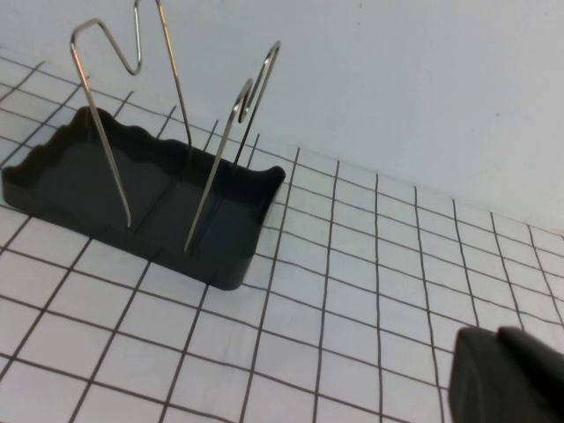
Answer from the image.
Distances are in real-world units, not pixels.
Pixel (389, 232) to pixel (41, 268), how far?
Roughly 33.2 centimetres in a straight line.
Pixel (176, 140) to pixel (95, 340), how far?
Roughly 23.0 centimetres in a straight line.
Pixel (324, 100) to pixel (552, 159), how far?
Roughly 26.6 centimetres in a straight line.
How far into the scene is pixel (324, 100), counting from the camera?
Somewhere near 58.1 centimetres.
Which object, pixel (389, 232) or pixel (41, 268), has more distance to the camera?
Pixel (389, 232), I'd say.
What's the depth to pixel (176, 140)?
It's 51.6 centimetres away.
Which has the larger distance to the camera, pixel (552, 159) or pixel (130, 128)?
Pixel (552, 159).
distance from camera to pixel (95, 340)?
35.1 centimetres or so.
